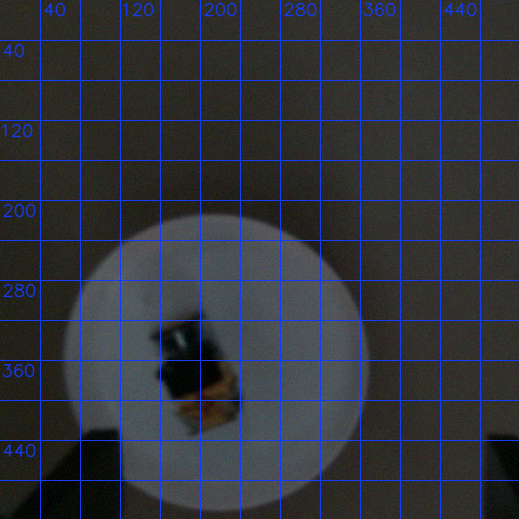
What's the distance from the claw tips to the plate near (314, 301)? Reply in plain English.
The plate near (314, 301) is 8.6 inches away.

